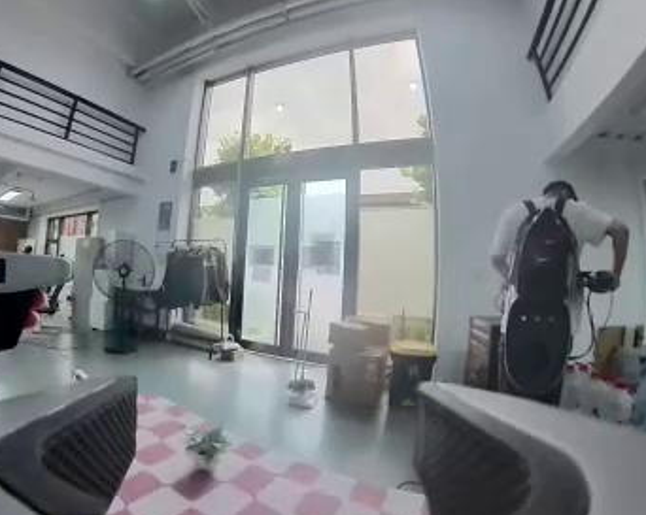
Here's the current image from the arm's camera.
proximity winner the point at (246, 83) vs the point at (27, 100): the point at (27, 100)
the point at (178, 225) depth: 3.90 m
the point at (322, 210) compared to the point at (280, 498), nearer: the point at (280, 498)
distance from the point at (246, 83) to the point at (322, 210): 2.56 m
